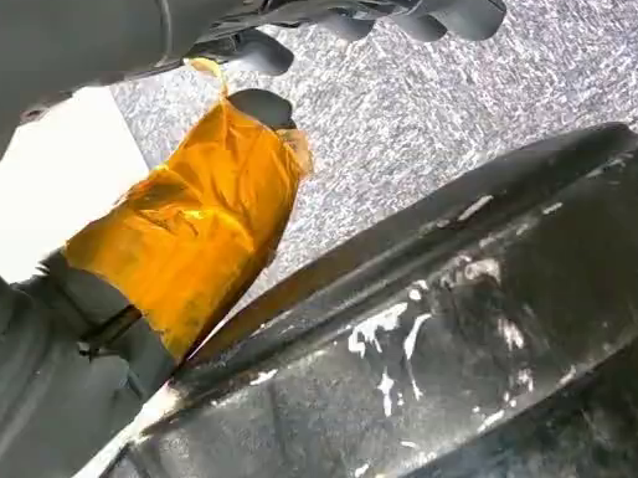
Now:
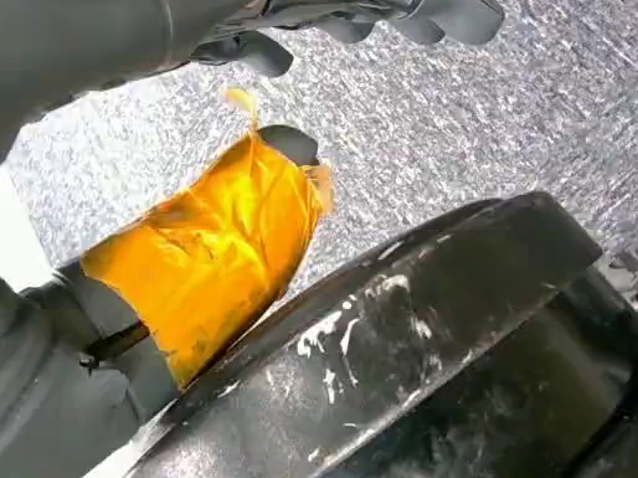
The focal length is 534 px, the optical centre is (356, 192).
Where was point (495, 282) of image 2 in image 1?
[617, 274]
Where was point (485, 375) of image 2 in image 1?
[585, 393]
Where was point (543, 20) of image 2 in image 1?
out of view
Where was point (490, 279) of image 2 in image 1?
[610, 270]
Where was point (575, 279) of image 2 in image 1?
out of view
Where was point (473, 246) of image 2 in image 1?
[591, 220]
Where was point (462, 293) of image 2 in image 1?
[570, 289]
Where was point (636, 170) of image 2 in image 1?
out of view
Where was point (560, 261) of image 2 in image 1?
out of view
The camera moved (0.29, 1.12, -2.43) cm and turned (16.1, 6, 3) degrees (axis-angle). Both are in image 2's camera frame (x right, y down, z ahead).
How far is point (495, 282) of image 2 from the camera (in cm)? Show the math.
Match in image 1: (617, 274)
Lens distortion: small
Without the rotation = (617, 274) rotated by (-16.1, -6, -3) degrees = (577, 418)
Disparity in y = 418 − 282 = 136 px
Pixels from centre = 418 − 192 = 226 px
Depth = (focal length × move down − pixels from centre × move ahead) / disparity = (534 × 1.12 − 226 × (-2.43)) / 136 = (598.08 − (-549.18)) / 136 = 1147.26 / 136 = 8.4 cm
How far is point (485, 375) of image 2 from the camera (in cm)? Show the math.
Match in image 1: (585, 393)
Lens distortion: small
Without the rotation = (585, 393) rotated by (-16.1, -6, -3) degrees = (567, 563)
Disparity in y = 563 − 375 = 188 px
Pixels from centre = 563 − 192 = 371 px
Depth = (focal length × move down − pixels from centre × move ahead) / disparity = (534 × 1.12 − 371 × (-2.43)) / 188 = (598.08 − (-901.53)) / 188 = 1499.61 / 188 = 8.0 cm
